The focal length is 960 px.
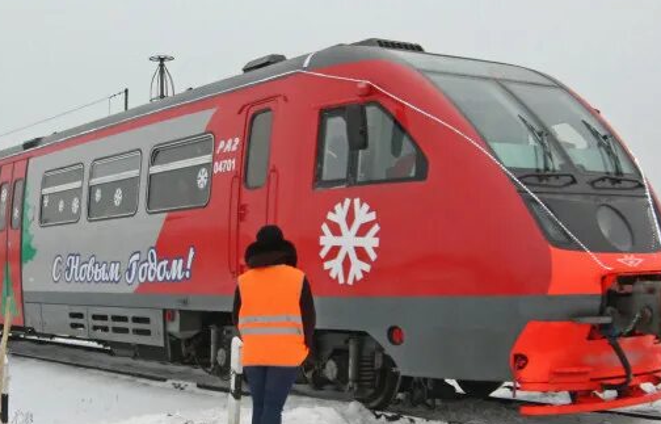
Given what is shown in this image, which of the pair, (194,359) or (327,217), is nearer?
(327,217)

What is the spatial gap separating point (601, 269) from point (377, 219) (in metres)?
1.82

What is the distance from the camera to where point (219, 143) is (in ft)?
33.2

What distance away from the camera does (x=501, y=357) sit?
7226 millimetres

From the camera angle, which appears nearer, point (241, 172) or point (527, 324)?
point (527, 324)

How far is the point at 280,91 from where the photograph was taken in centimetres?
930

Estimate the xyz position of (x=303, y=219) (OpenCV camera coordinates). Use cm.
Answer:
(-25, 7, 875)

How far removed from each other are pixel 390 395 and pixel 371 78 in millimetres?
2777

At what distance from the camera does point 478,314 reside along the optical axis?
734 cm

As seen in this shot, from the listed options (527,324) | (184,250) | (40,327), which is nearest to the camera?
(527,324)

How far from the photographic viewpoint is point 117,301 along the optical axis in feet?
39.1

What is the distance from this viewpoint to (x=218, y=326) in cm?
1057

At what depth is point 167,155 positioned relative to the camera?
1120 centimetres

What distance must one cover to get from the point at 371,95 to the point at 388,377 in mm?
2476

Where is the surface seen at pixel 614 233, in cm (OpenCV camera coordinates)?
(223, 16, 775)

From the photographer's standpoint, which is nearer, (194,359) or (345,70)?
(345,70)

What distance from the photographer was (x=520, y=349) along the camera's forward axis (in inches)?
280

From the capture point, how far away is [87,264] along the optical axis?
498 inches

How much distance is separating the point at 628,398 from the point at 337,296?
246 cm

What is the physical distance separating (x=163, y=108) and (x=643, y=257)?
613 centimetres

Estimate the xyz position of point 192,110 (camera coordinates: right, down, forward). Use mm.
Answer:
(-1581, -1154, 10847)

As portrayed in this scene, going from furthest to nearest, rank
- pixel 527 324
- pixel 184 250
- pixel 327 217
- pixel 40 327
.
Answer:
pixel 40 327 → pixel 184 250 → pixel 327 217 → pixel 527 324

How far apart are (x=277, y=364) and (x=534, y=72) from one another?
4.44 meters
